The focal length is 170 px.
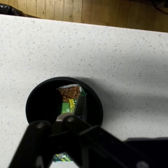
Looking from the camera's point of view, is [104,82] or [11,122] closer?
[104,82]

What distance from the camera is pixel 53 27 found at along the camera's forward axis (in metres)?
0.293

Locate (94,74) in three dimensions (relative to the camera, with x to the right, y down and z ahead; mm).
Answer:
(20, -18, 310)

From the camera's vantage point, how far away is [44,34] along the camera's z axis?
29.8 centimetres

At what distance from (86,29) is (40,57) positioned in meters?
0.095

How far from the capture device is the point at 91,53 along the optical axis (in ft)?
0.982

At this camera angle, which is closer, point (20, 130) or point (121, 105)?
point (121, 105)

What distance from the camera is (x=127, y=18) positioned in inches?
37.38

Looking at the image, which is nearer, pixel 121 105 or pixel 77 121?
pixel 77 121

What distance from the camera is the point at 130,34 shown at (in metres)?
0.282

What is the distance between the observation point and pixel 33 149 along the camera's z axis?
0.092 meters

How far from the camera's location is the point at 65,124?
0.370ft

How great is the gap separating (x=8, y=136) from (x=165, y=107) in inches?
12.74

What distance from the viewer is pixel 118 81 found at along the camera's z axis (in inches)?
12.18

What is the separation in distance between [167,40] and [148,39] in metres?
0.033

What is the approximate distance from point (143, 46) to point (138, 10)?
75.9 centimetres

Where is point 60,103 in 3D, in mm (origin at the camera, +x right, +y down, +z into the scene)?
(-44, 38, 328)

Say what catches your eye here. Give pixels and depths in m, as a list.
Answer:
- bowl (42, 100): 0.315 m
- bar (70, 94): 0.315 m
